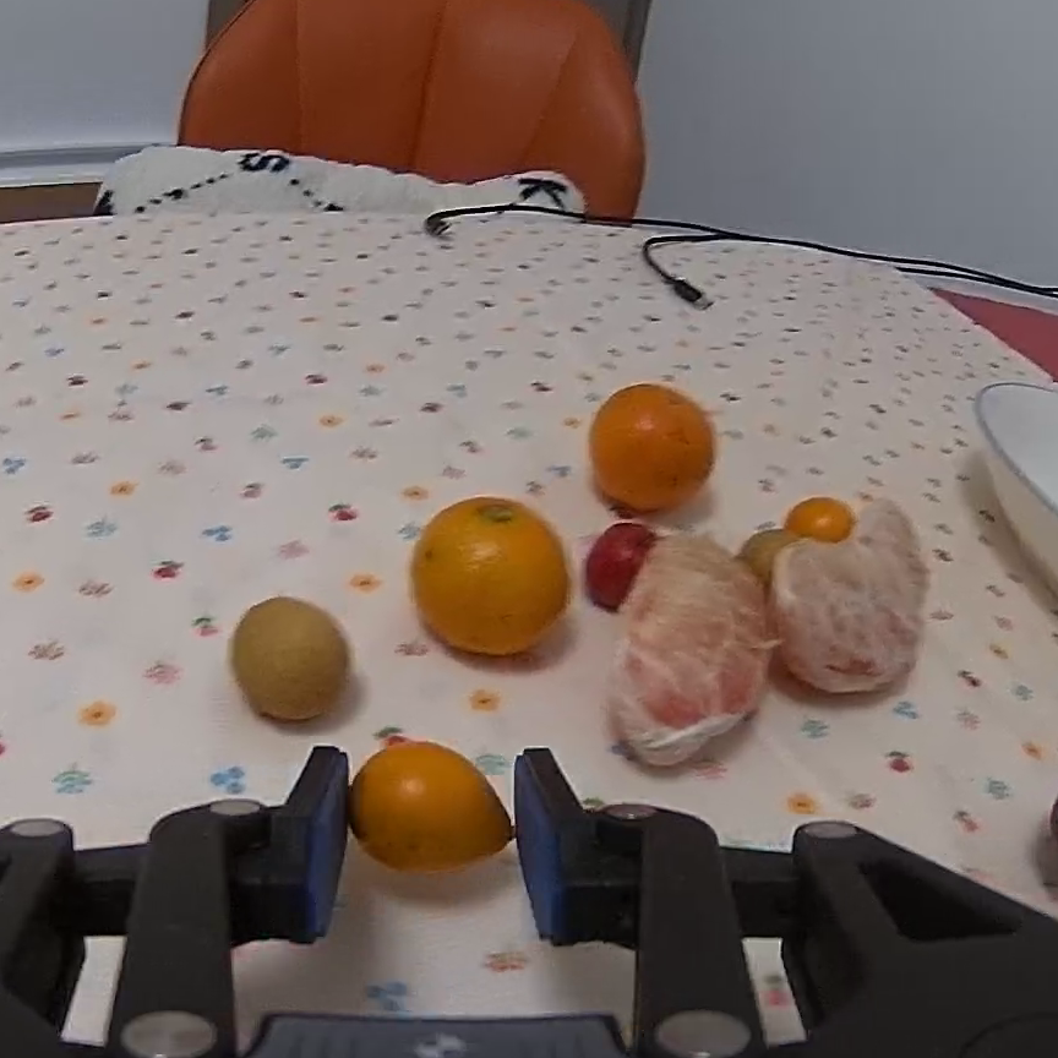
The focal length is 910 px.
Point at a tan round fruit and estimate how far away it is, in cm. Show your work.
Location: (285, 652)
Edges: (232, 641), (346, 679)
Size in the image = √((346 - 232)² + (679 - 641)²) = 120 px
Physical size ≈ 2.6 cm
Distance = focal length × physical size / size in the image = 910 × 2.6 / 120 = 19.7 cm
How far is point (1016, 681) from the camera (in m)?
0.247
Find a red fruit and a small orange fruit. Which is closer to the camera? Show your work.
Red fruit: at (612, 562), depth ≈ 24.2 cm
Small orange fruit: at (421, 800), depth ≈ 14.6 cm
Compare the depths: 14.6 < 24.2
Closer: small orange fruit
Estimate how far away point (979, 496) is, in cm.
34.9
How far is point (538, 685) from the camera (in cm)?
22.1
